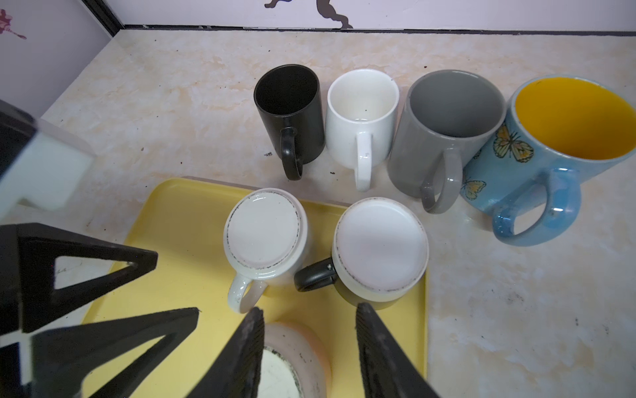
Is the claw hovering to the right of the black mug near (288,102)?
Yes.

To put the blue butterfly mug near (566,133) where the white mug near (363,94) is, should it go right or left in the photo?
Left.

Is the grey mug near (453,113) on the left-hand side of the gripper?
No.

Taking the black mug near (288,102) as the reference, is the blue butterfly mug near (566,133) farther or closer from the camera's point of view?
Closer.

